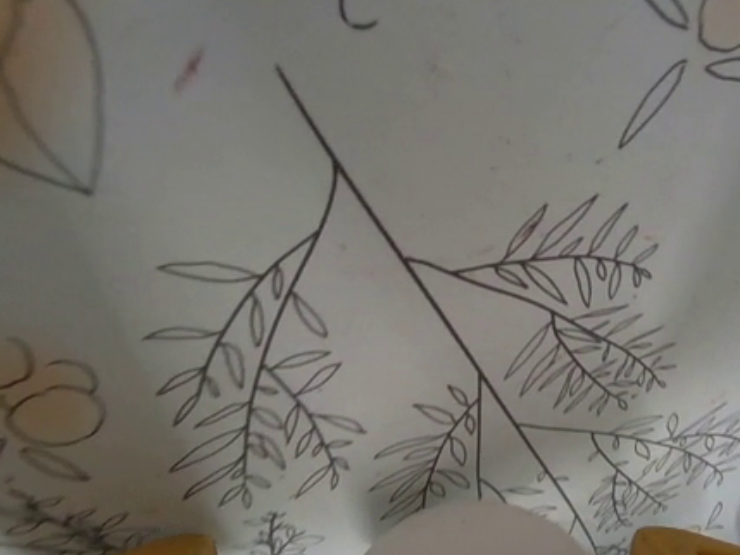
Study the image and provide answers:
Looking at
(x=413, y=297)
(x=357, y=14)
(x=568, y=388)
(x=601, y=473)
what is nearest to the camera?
(x=357, y=14)

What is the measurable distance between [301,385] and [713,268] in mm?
54

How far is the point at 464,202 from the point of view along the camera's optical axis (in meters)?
0.066

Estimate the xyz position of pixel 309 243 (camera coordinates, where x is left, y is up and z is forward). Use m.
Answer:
(0.006, 0.003, 0.065)

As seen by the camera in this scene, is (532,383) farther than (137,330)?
Yes

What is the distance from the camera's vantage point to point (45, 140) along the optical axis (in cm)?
5.2

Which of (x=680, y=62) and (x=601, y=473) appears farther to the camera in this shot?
(x=601, y=473)

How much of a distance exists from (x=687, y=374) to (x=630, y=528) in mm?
54

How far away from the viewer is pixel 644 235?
0.077m

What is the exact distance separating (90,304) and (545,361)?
5.6 cm

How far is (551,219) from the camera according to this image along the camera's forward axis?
0.071 meters

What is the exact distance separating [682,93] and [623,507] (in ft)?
0.305

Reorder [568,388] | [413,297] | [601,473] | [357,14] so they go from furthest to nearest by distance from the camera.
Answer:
[601,473] → [568,388] → [413,297] → [357,14]

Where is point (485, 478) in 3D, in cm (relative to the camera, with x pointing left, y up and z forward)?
(-1.8, -3.2, 10.6)

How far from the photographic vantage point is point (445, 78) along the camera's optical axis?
0.186ft

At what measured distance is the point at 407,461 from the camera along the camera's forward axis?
3.77 inches

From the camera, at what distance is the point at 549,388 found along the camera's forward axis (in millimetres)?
93

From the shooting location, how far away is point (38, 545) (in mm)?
85

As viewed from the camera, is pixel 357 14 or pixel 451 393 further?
pixel 451 393

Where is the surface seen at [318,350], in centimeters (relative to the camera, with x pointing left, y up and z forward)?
(0.6, -0.8, 7.5)

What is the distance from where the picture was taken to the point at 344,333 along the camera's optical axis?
7.4 cm

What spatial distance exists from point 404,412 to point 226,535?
0.105 ft
